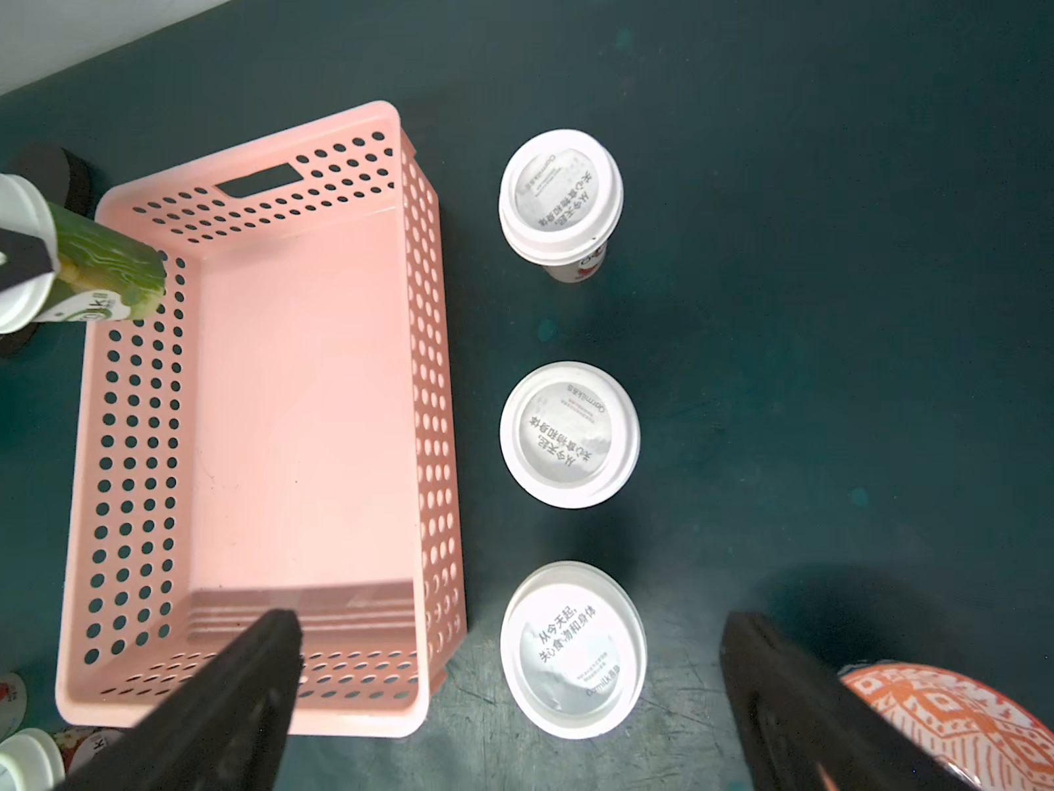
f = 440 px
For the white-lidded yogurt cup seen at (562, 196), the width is 71 millimetres.
